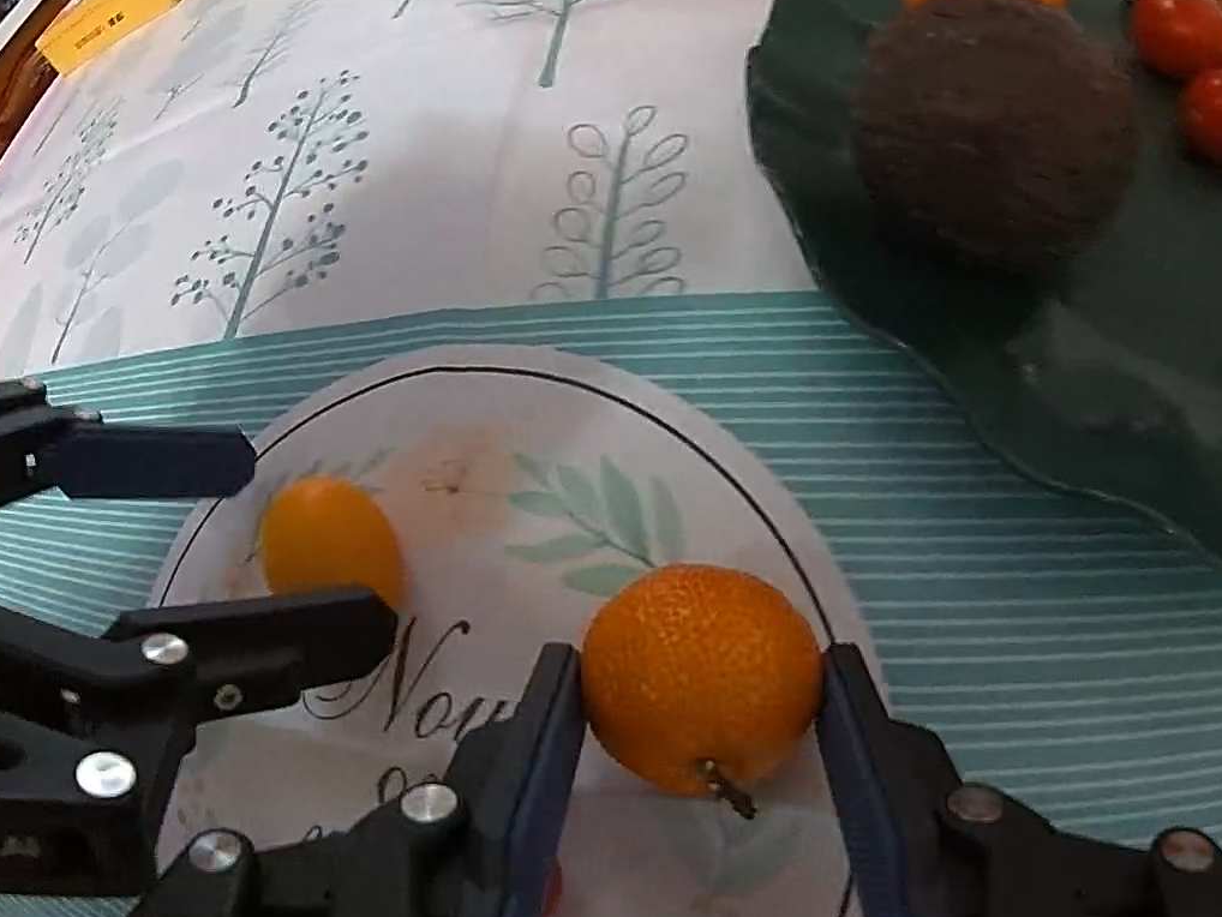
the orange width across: 3.8 cm
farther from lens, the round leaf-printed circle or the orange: The round leaf-printed circle
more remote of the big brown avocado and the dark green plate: The dark green plate
